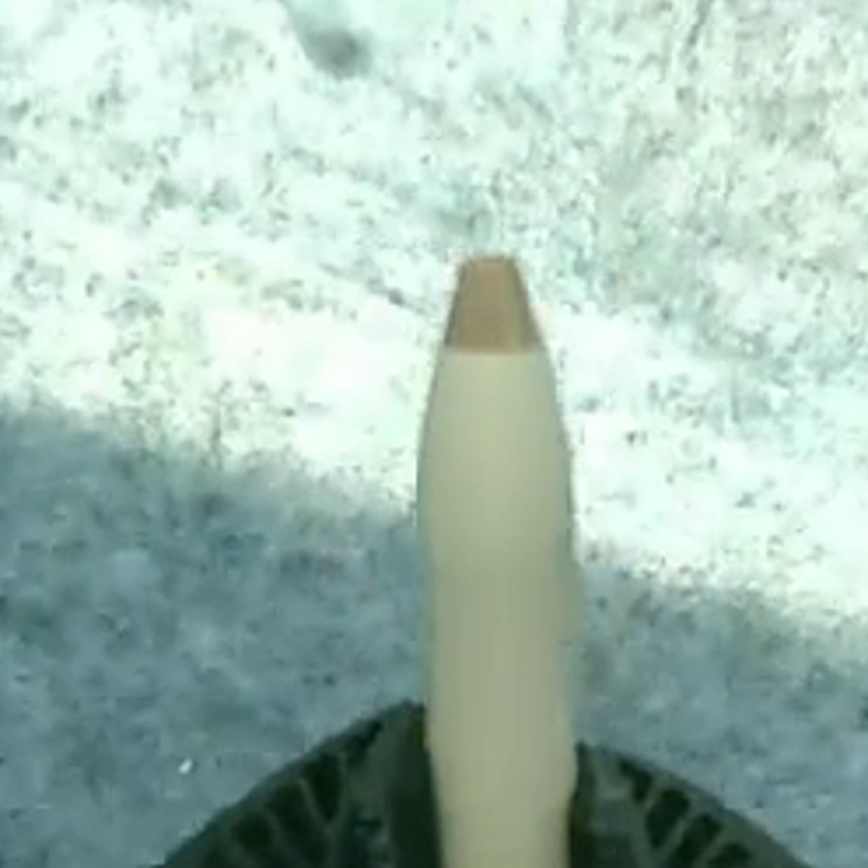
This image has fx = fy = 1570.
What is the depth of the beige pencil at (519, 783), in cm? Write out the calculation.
Real size ≈ 1.0 cm
Edges: (436, 785), (572, 783)
Size in pixels = √((572 - 436)² + (785 - 783)²) = 136 px
Distance = focal length × real size / size in pixels = 1570 × 1.0 / 136 = 11.5 cm
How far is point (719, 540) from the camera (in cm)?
17.3
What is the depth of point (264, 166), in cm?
17.2
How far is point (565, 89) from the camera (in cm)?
17.3
